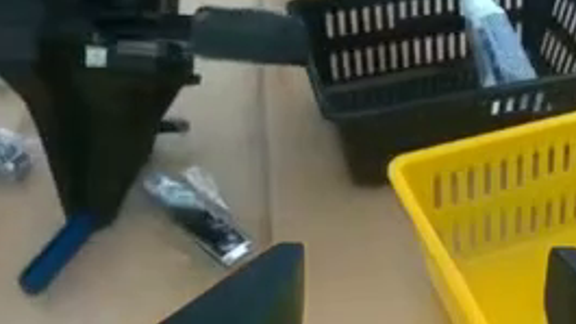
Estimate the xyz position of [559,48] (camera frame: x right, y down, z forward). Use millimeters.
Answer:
(148, -61, 368)

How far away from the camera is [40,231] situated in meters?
0.340

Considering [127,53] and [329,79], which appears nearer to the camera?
[127,53]

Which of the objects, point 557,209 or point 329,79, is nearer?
point 557,209

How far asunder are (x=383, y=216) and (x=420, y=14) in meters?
0.122

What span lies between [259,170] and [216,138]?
3.9cm

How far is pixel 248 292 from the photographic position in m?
0.086

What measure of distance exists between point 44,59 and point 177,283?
104mm

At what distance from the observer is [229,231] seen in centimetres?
30.7

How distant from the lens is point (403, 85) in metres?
0.389

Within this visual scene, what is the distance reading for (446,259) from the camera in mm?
221

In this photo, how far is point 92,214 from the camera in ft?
1.047

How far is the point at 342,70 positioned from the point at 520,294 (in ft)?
0.544

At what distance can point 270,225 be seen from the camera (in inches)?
12.78

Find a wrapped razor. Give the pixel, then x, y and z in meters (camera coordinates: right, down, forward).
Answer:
(194,214), at (-0.041, 0.023, 0.323)

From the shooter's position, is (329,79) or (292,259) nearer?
(292,259)

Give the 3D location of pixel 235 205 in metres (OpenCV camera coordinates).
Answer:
(-0.023, 0.020, 0.338)

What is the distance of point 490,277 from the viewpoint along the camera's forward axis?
0.281 m
